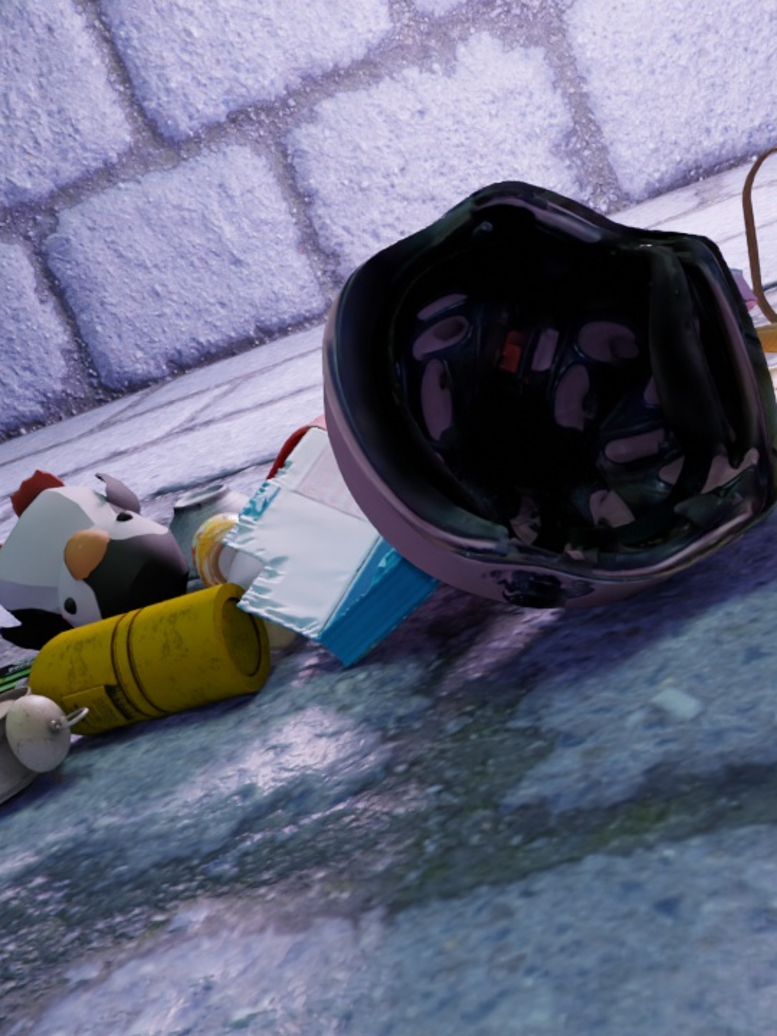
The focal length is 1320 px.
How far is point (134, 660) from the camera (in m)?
0.800
